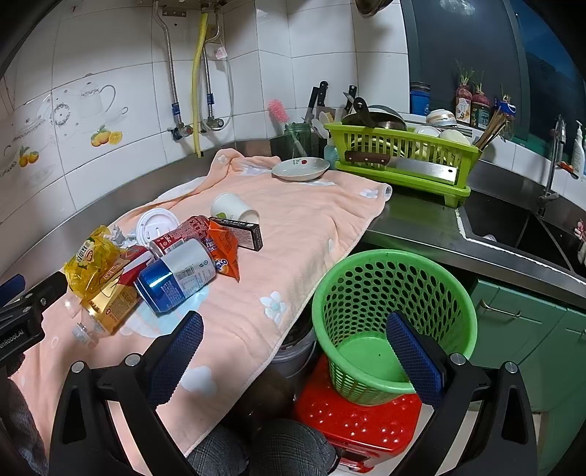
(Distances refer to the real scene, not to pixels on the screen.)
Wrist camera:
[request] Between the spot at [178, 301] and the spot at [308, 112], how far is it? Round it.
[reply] Around 88cm, point to point.
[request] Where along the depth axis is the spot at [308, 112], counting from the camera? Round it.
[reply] It's roughly 83cm from the lens.
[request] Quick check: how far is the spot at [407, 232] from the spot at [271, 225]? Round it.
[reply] I get 27cm.
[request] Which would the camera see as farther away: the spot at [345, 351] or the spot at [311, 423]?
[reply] My answer is the spot at [345, 351].
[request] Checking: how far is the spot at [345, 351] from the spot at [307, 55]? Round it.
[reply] Roughly 105cm.
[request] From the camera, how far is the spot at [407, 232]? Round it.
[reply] 40cm, roughly.
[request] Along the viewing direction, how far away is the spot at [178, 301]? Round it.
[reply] Maybe 27cm.
